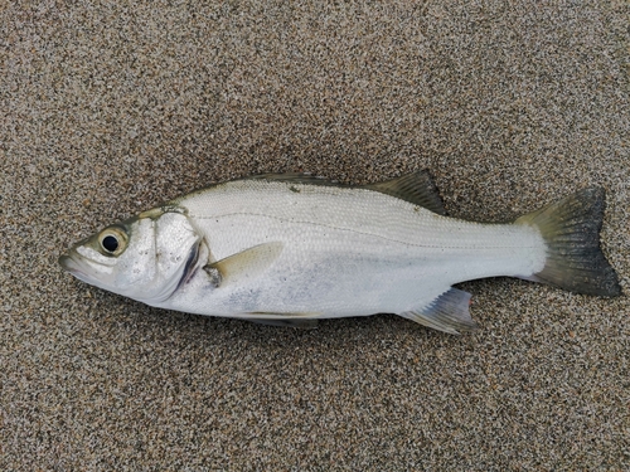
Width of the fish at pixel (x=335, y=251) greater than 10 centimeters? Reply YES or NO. NO
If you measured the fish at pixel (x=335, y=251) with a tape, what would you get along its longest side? 27.3 centimeters
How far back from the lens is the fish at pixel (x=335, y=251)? 28.7 centimeters
